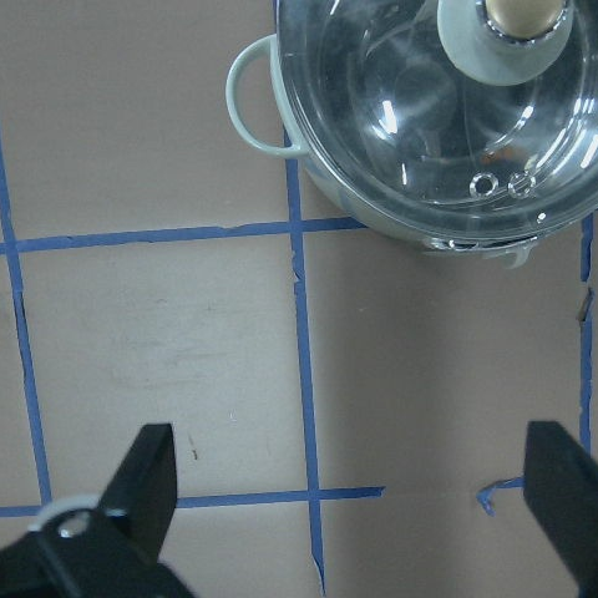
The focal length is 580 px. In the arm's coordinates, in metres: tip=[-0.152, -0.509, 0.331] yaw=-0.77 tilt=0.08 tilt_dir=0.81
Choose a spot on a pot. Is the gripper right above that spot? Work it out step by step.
Pot: pixel (459, 112)
Where the gripper would land: (330, 294)
Error right in the picture: about 0.093 m
Error up in the picture: about 0.136 m
Picture right, in the arm's axes = (cos(yaw), sin(yaw)) = (cos(-0.77), sin(-0.77)) = (0.718, -0.696)
Picture up, in the arm's axes = (-sin(yaw), cos(yaw)) = (0.696, 0.718)
Move = error right * picture right + error up * picture up = 0.093 * (0.718, -0.696) + 0.136 * (0.696, 0.718) = (0.161, 0.033) m
Target = tip + move = (-0.152, -0.509) + (0.161, 0.033) = (0.009, -0.476) m
Distance to move = sqrt(0.161^2 + 0.033^2) = 0.164 m
Lined up (within 0.02 m)? 0.164 >= 0.02, so no
